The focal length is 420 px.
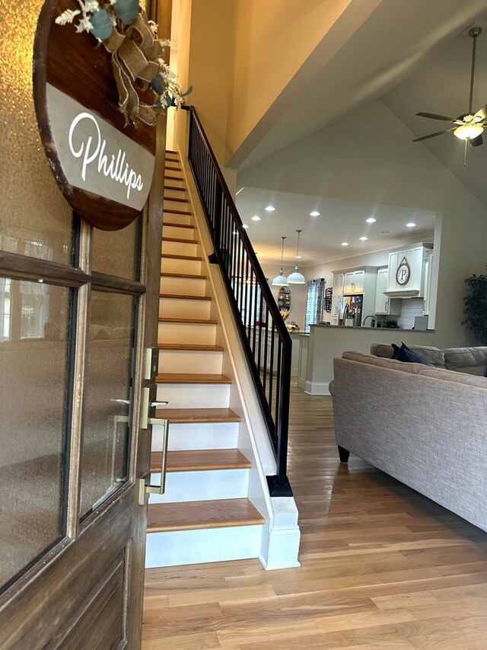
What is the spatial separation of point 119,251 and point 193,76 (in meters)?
5.54

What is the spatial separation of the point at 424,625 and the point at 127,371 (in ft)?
5.61

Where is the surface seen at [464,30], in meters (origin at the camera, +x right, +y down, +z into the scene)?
(2.38, -3.16, 4.56)

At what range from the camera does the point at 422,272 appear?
8156 mm

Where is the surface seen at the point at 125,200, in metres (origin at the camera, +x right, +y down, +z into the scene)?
(-0.23, -0.24, 0.83)

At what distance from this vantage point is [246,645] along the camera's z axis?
161 cm

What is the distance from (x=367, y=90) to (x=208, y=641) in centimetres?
487

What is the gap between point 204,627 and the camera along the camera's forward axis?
169 centimetres

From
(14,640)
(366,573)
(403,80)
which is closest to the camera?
(14,640)

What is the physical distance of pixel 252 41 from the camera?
4465mm

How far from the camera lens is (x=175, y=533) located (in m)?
2.03

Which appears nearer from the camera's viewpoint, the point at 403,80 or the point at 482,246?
the point at 403,80

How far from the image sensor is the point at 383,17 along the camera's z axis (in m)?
2.81

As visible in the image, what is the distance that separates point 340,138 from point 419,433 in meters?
5.18

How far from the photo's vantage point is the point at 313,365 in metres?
6.66

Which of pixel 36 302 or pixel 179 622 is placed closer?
pixel 36 302

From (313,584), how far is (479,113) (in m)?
4.45

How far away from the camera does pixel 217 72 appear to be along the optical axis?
5523mm

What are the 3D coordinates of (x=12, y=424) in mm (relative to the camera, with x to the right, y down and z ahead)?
(-360, 156, 662)

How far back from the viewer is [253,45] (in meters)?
4.38

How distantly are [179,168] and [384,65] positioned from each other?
2851 millimetres

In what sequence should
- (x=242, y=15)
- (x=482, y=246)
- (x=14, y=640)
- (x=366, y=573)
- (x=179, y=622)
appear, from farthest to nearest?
1. (x=482, y=246)
2. (x=242, y=15)
3. (x=366, y=573)
4. (x=179, y=622)
5. (x=14, y=640)

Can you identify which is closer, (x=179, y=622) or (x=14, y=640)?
(x=14, y=640)
